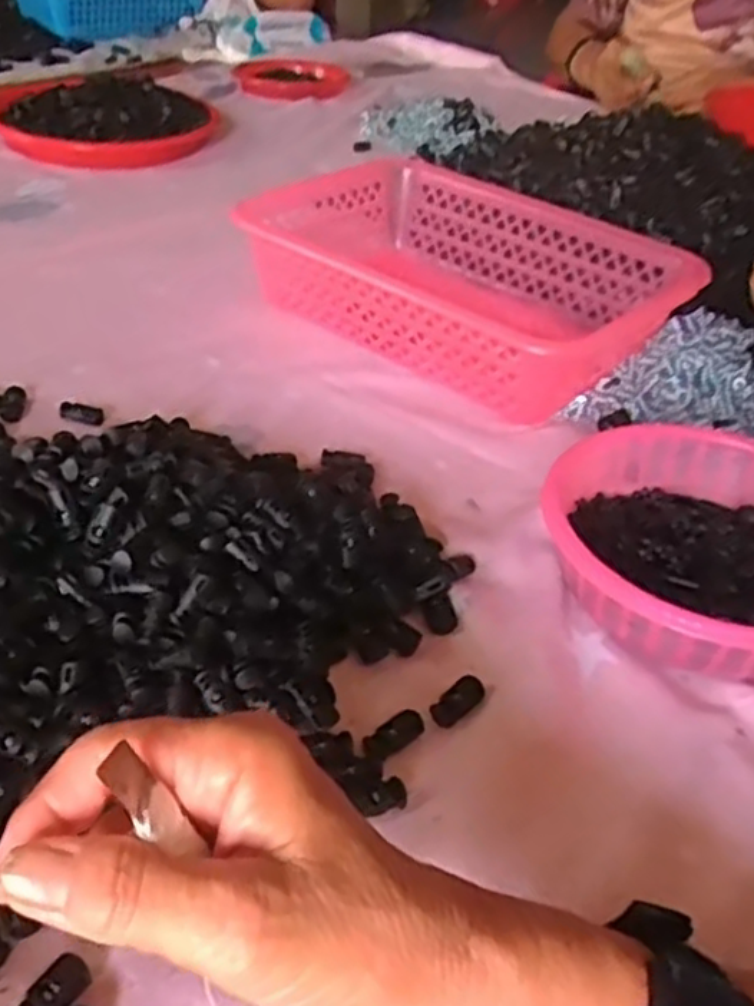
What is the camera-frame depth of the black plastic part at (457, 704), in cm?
42.6
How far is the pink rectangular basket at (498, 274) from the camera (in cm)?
70.5
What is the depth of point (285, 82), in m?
1.216
